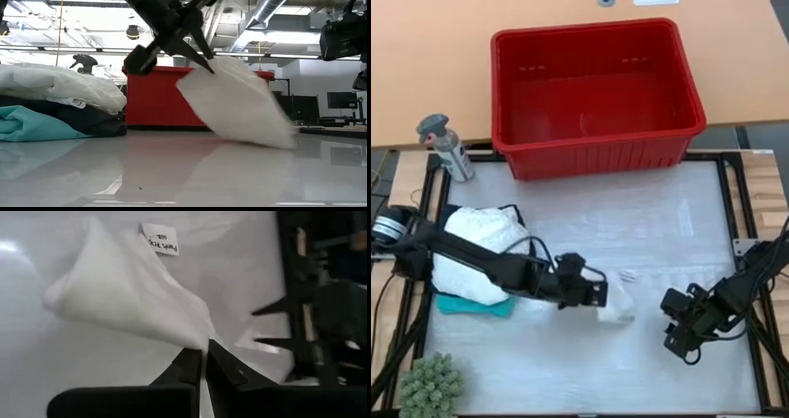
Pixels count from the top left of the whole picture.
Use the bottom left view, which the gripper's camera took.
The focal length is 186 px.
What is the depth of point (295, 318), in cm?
50.2
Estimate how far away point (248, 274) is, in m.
0.361
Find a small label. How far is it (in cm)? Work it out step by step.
Position in the image: (159, 239)
Edge pixels: (159, 252), (161, 225)
Size in pixels = sqrt((161 - 159)^2 + (252 - 225)^2) = 27 px
Physical size: about 3.4 cm
Distance from the camera = focal length * physical size / size in pixels = 186 * 3.4 / 27 = 23.4 cm
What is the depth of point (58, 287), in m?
0.150
